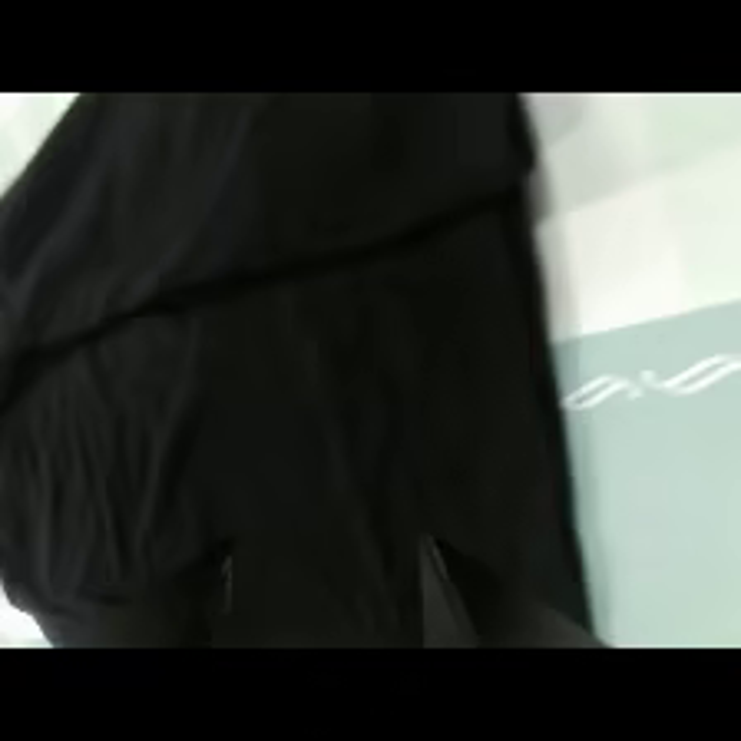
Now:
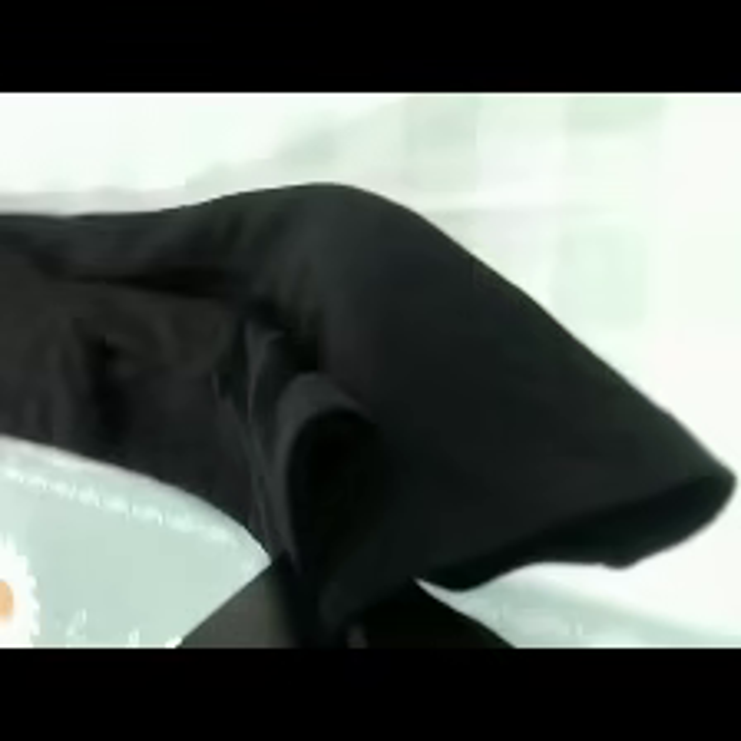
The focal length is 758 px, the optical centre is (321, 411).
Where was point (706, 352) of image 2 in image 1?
out of view
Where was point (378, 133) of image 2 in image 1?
out of view
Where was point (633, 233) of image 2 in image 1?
out of view
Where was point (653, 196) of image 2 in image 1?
out of view
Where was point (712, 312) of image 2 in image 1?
out of view
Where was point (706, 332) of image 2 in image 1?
out of view
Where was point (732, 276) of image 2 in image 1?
out of view
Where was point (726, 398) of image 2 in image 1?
out of view
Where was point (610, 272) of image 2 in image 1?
out of view
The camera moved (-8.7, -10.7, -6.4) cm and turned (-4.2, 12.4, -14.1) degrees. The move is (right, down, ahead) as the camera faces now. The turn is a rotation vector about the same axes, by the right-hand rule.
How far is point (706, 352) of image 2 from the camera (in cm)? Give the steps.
Match in image 1: out of view, so can't triangulate
Depth by eye ~ 29.3 cm
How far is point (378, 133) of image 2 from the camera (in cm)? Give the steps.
Match in image 1: out of view, so can't triangulate
Depth by eye ~ 36.8 cm
